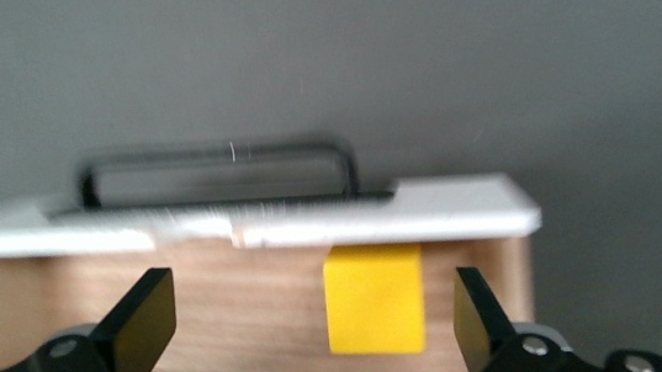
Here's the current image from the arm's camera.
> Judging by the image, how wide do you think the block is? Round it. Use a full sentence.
The block has a width of 6 centimeters.
